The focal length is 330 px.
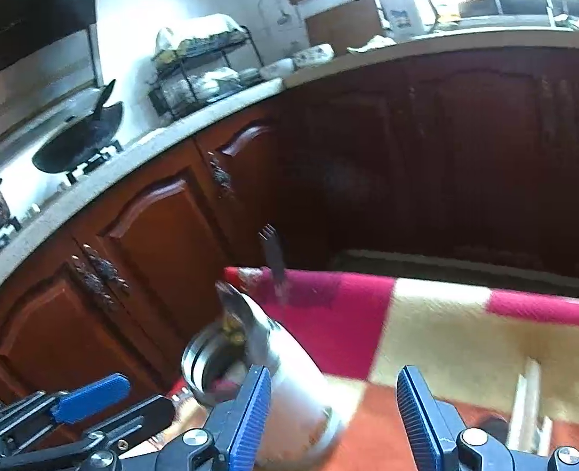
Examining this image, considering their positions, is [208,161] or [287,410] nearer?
[287,410]

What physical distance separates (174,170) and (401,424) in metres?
0.76

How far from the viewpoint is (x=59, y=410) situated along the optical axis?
143 mm

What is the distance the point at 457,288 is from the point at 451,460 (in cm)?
25.1

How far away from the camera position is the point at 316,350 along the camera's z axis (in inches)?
13.42

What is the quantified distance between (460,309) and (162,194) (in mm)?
726

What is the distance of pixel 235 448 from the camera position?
71mm

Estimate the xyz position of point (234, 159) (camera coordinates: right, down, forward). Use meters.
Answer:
(-0.161, -0.223, 0.942)

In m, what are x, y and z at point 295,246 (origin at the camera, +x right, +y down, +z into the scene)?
(0.021, 0.040, 1.158)

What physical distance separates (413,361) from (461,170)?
0.74 meters

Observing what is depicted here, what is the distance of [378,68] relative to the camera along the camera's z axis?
2.658 ft

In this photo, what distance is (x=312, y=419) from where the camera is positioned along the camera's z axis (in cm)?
22.4

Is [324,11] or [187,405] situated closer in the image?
[187,405]

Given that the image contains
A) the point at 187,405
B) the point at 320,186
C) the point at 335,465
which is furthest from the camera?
the point at 320,186

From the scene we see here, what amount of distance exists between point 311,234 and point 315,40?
96.2cm

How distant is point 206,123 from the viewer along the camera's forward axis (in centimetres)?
84.2

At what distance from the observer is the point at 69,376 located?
1.951 ft

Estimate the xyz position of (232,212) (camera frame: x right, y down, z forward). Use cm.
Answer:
(-16.5, -7.0, 95.1)

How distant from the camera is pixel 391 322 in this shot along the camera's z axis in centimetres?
30.2

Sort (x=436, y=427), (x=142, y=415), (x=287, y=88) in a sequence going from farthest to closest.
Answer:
(x=287, y=88), (x=142, y=415), (x=436, y=427)

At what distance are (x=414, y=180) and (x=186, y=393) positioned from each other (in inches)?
33.81

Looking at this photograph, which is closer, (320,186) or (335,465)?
(335,465)

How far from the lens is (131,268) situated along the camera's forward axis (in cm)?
73.1
